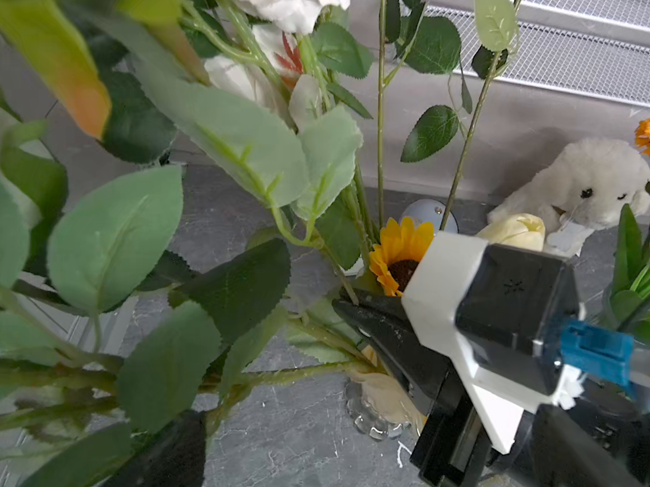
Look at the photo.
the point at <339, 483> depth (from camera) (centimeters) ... 44.7
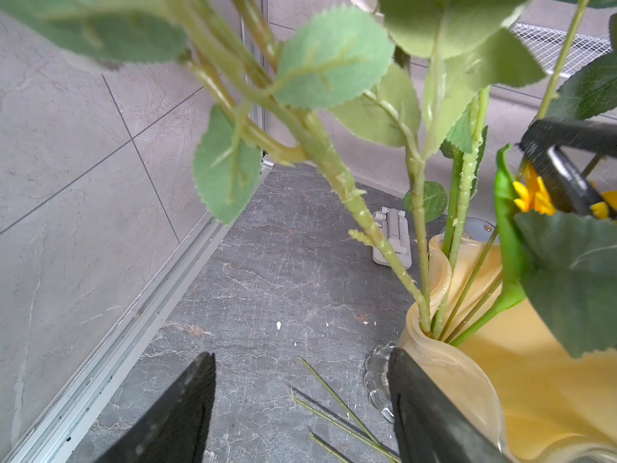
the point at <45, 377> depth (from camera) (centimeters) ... 32.0
